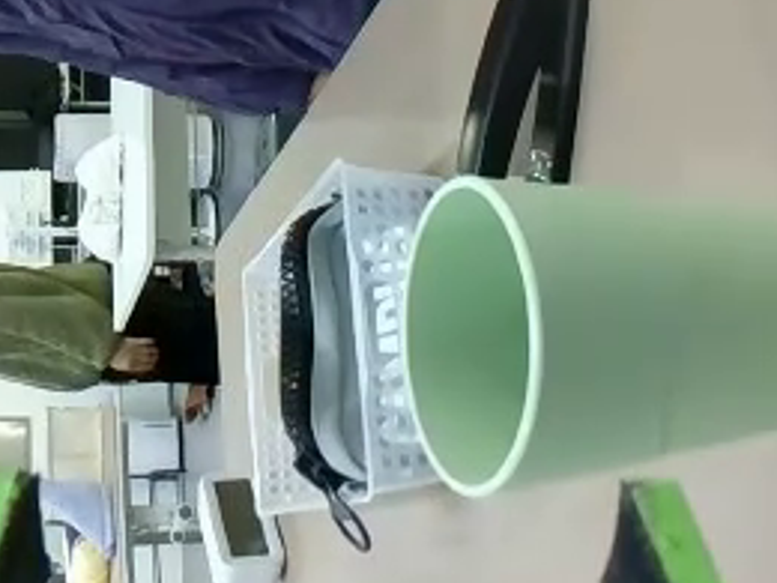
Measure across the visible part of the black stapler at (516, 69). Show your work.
True size ≈ 5.2 cm
Endpoints: (480, 66), (581, 77)
Size in pixels = √((581 - 480)² + (77 - 66)²) = 102 px
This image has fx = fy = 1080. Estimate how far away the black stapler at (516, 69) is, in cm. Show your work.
Distance = focal length × true size / size in pixels = 1080 × 5.2 / 102 = 55.1 cm
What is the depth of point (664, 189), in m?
0.45
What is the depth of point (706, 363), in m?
0.26
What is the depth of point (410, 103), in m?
0.76
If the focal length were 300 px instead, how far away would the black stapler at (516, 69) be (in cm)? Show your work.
Distance = focal length × true size / size in pixels = 300 × 5.2 / 102 = 15.3 cm
